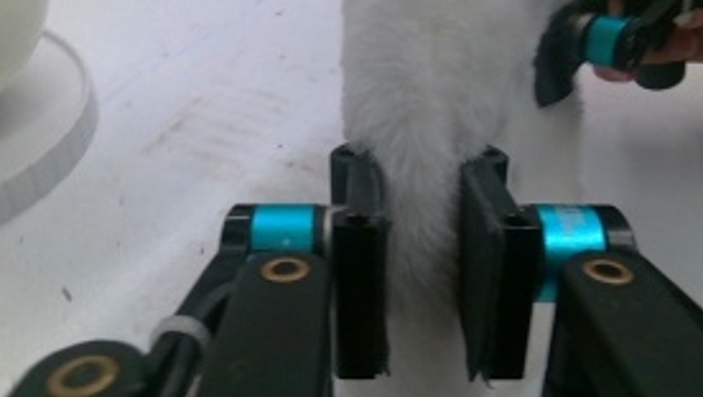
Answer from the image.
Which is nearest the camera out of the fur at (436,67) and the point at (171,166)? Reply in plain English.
It's the fur at (436,67).
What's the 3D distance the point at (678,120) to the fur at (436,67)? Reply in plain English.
11.2 inches or so.
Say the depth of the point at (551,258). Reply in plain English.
Maybe 3.3 inches.
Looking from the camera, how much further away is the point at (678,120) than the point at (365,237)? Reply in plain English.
by 9.4 inches
